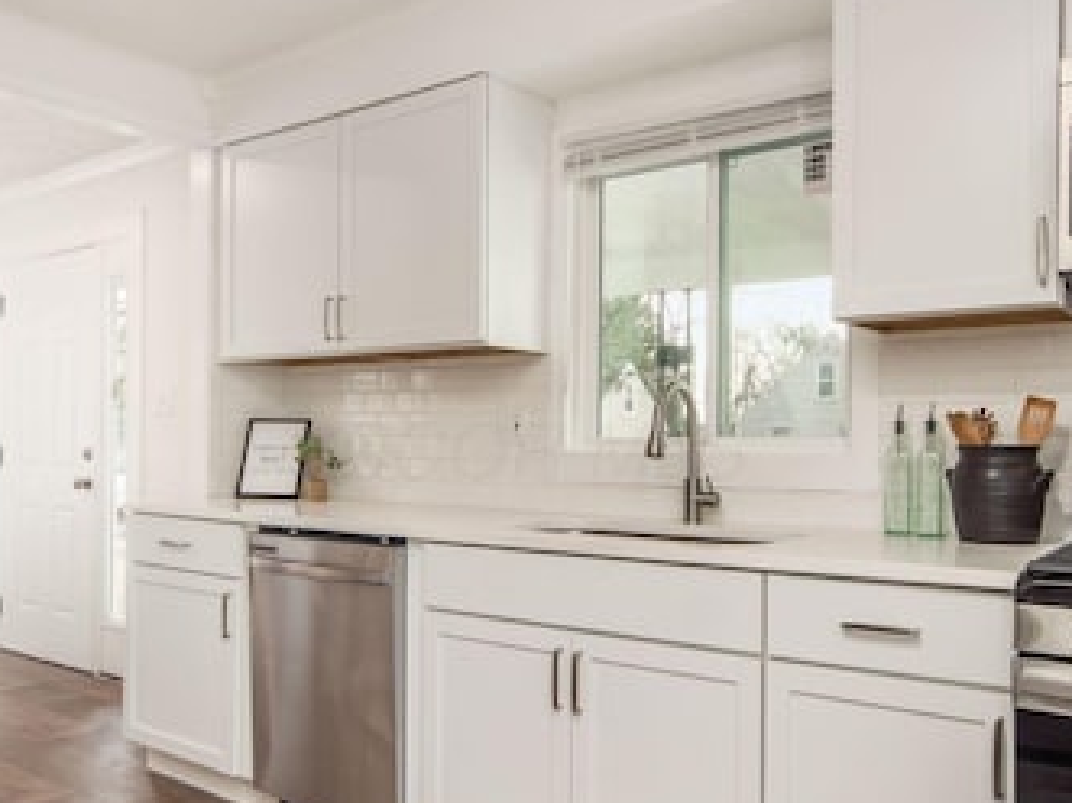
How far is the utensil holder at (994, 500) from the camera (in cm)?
225.8
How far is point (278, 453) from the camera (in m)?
3.941
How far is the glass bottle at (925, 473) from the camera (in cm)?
244.5
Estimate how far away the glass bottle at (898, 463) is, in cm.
249.4
